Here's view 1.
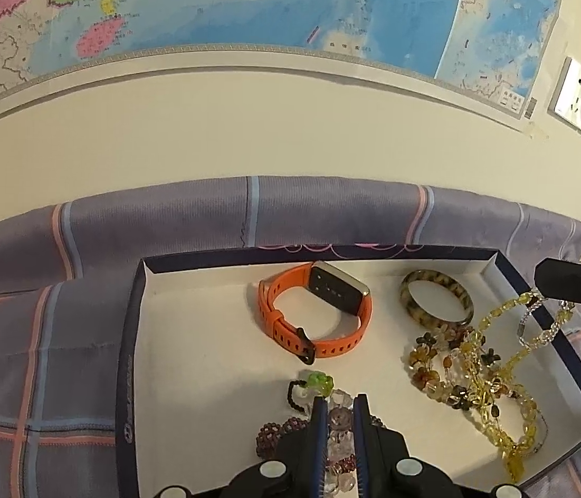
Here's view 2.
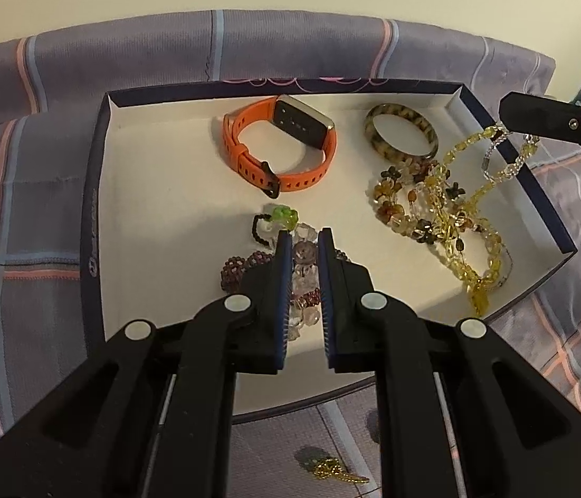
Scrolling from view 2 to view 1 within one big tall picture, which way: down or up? Up.
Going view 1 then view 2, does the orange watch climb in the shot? Yes.
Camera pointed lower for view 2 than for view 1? Yes.
